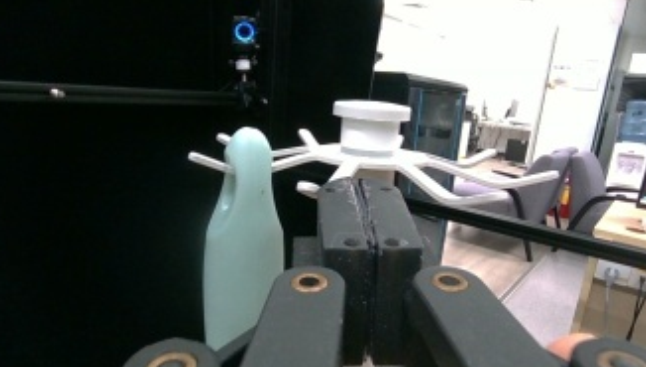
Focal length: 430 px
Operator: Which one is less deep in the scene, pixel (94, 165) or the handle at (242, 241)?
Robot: The handle at (242, 241).
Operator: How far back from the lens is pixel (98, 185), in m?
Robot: 1.12 m.
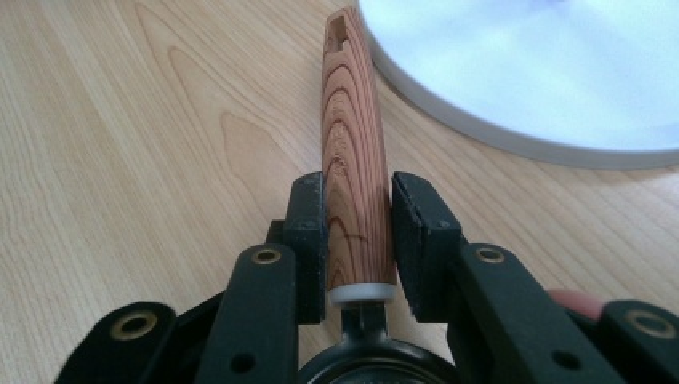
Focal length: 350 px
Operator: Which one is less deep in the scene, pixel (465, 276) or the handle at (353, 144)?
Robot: Pixel (465, 276).
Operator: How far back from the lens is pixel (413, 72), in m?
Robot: 0.15 m.
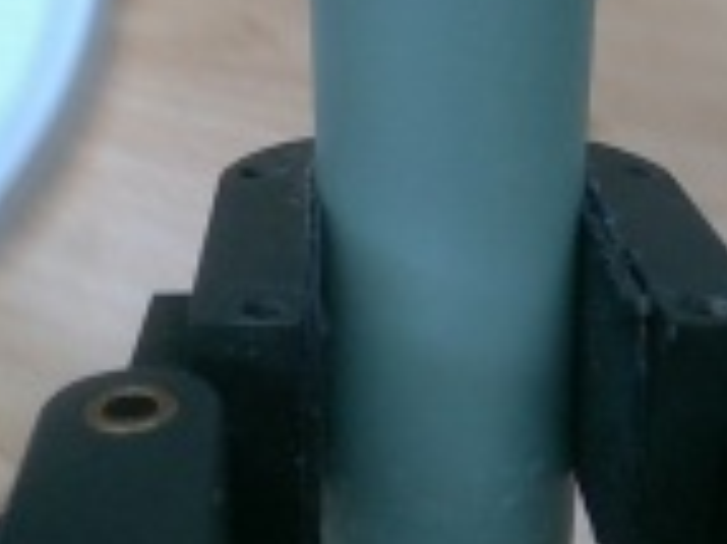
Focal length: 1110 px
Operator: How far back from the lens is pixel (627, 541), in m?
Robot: 0.08 m.
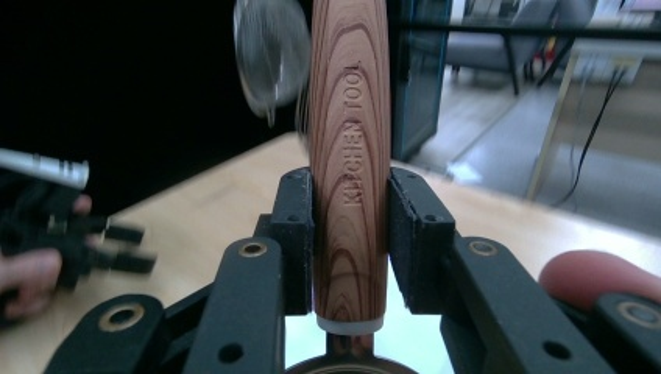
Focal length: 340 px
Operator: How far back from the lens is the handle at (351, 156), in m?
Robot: 0.09 m.
